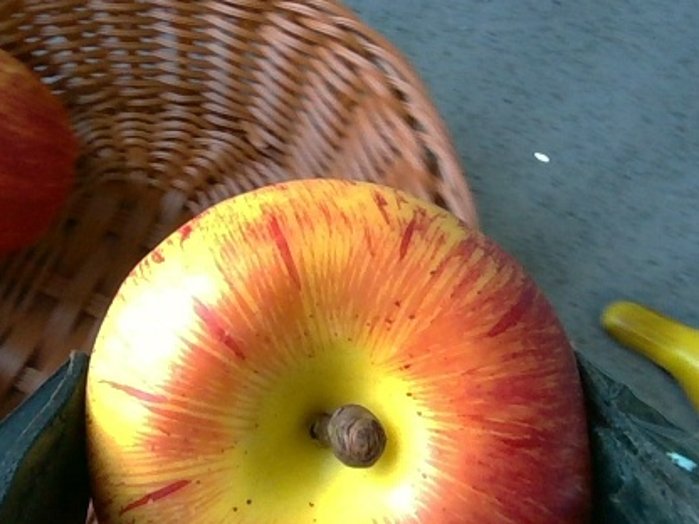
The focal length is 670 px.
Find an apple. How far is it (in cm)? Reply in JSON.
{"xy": [338, 422], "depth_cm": 7.9}
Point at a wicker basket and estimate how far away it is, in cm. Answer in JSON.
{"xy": [212, 78], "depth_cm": 26.8}
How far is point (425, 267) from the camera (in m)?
0.081
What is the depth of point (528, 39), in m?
0.323
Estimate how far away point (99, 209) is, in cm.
25.7
